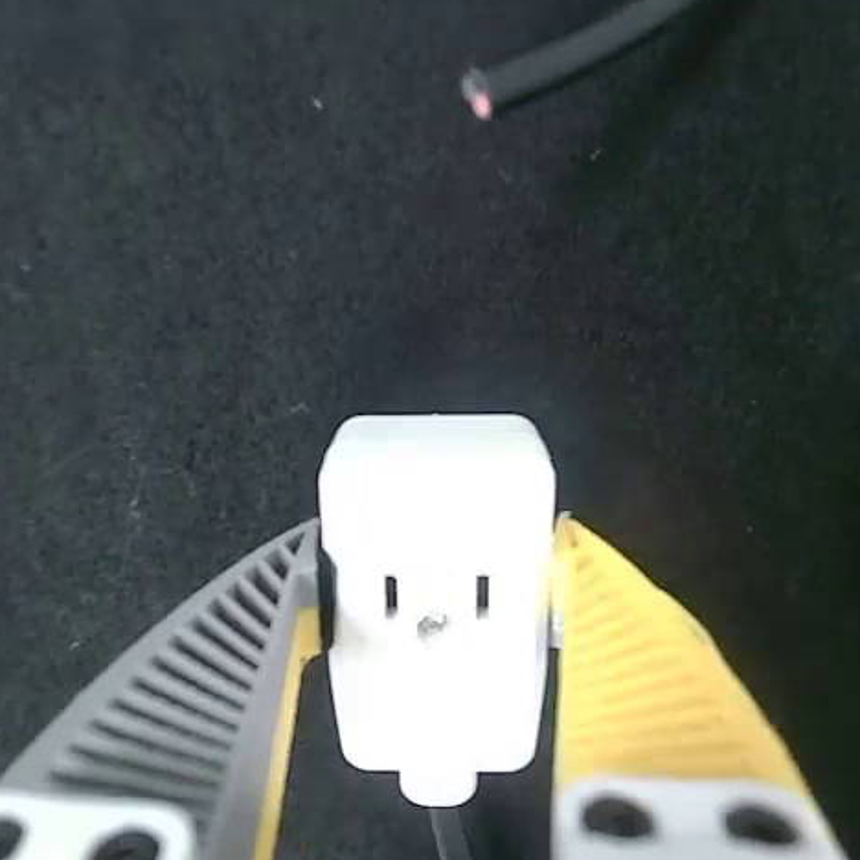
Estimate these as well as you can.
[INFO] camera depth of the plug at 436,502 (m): 0.108
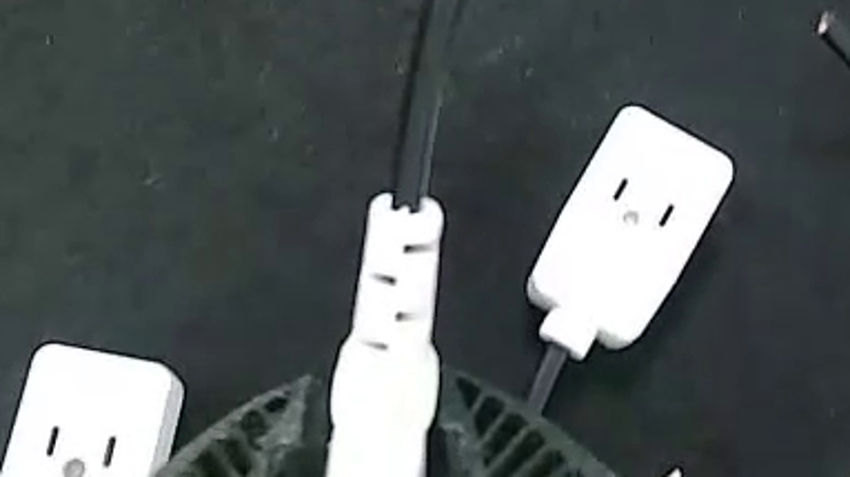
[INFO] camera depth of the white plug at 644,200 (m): 0.228
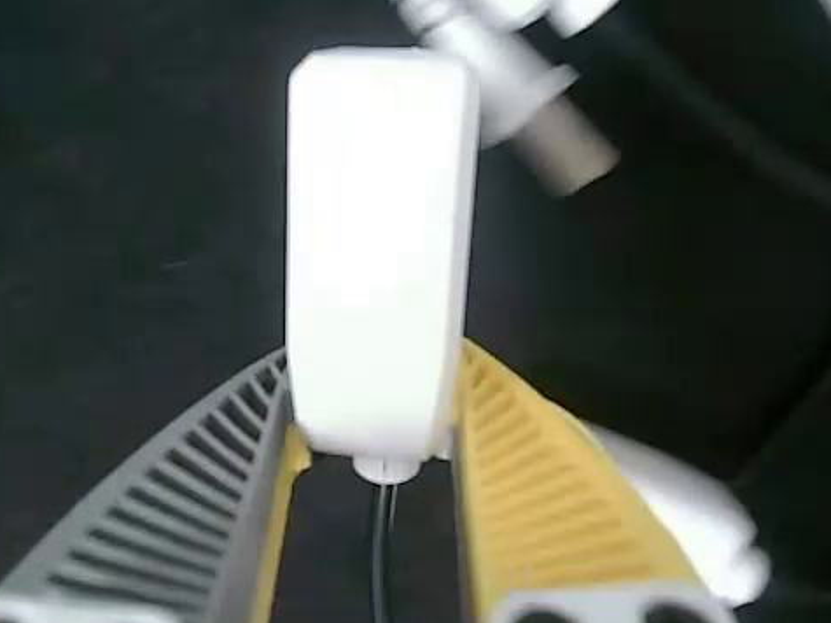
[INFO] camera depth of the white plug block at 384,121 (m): 0.095
